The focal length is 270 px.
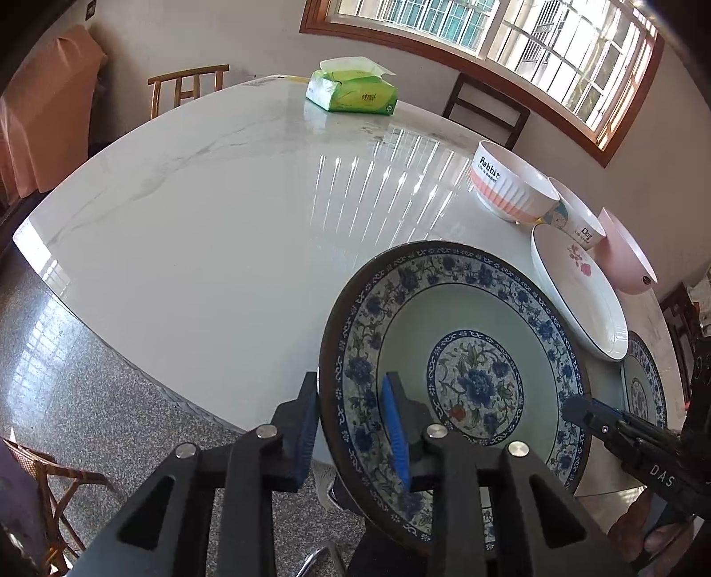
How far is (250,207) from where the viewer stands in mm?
192

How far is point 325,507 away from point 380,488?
0.717m

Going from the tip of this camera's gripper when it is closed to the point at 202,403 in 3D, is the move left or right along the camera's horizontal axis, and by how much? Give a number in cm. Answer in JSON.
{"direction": "left", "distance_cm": 7.3}

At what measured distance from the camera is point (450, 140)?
0.404m

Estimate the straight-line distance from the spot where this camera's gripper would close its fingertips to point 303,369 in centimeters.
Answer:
2.5

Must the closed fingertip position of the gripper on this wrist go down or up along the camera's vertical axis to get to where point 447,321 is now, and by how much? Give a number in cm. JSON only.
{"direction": "up", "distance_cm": 2.5}

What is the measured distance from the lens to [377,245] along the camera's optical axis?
0.646 feet

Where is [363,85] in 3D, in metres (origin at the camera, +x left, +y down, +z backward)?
(-0.020, -0.355, -0.331)

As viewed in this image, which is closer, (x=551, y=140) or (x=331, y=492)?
(x=331, y=492)

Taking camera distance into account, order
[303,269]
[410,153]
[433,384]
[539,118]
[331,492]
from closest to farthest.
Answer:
1. [433,384]
2. [303,269]
3. [410,153]
4. [331,492]
5. [539,118]

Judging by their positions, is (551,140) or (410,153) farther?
(551,140)

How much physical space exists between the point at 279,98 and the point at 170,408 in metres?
0.866

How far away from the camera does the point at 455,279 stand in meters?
0.176

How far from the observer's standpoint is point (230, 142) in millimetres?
247

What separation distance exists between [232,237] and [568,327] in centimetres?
26.0

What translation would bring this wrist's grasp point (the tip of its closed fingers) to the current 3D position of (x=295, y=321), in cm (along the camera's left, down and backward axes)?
(3.1, -2.6, -2.0)

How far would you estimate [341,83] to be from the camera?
320 mm

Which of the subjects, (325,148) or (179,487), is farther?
(325,148)

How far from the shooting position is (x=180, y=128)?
10.07 inches

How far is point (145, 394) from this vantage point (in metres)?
0.665

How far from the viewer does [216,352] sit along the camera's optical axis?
0.130m

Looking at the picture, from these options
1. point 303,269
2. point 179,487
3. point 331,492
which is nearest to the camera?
point 179,487

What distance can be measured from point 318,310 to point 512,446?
122mm

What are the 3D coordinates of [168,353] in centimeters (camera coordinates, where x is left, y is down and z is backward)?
(9.8, 2.5, -12.2)

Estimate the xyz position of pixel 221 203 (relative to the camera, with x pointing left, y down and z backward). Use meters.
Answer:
(0.103, -0.082, -0.189)

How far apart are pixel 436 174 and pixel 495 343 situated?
0.744 ft

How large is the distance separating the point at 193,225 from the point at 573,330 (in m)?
0.307
